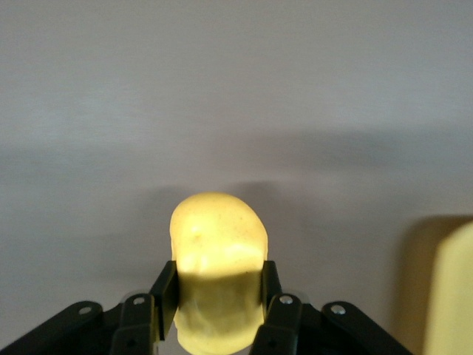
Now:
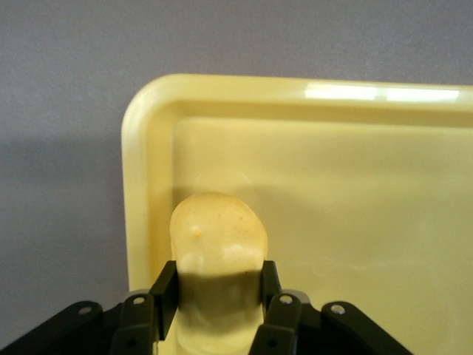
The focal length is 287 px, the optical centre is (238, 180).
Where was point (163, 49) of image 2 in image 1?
[436, 189]
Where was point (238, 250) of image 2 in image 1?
moved
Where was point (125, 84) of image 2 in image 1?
[400, 216]
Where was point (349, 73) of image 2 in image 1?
out of view
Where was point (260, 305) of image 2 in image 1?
moved
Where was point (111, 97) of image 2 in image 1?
[386, 226]
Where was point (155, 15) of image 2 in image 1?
[433, 163]
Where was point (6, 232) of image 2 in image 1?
hidden
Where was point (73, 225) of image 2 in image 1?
hidden
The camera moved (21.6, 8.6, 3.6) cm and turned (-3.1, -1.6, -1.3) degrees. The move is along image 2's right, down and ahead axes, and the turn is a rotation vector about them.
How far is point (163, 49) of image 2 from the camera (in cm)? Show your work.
Match in image 1: (436, 189)
Lens distortion: small
Corrected for the turn = (436, 189) rotated by (3.1, 1.6, 1.3) degrees = (448, 178)
Disparity in x = 448 - 163 = 285 px
Pixels from centre = 448 - 238 = 210 px
Depth = (focal length * move right - pixels from centre * move ahead) / disparity = (287 * 21.6 - 210 * 3.6) / 285 = (6199.2 - 756) / 285 = 5443.2 / 285 = 19.1 cm
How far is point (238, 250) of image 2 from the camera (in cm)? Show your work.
Match in image 1: it moved, so can't triangulate
Estimated depth ~ 14.6 cm
